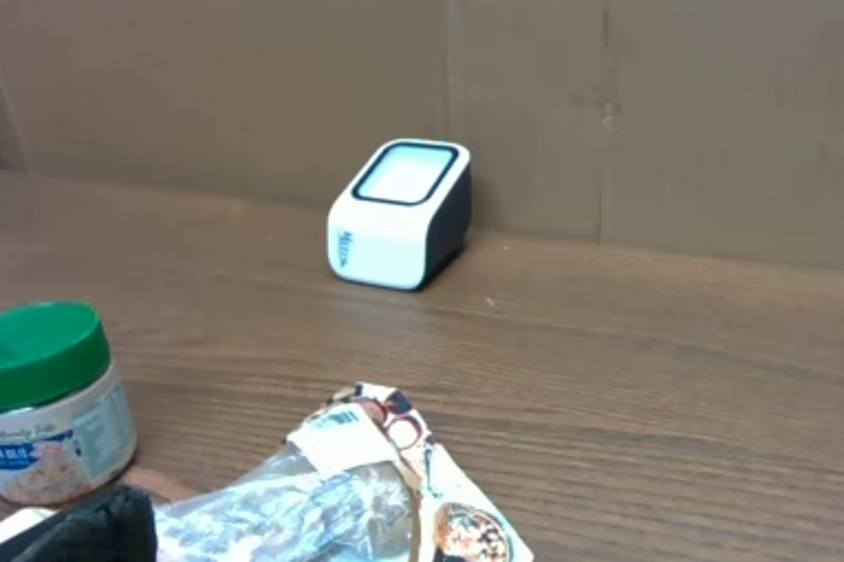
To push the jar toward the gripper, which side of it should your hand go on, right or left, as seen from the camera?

left

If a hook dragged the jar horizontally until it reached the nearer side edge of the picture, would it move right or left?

left

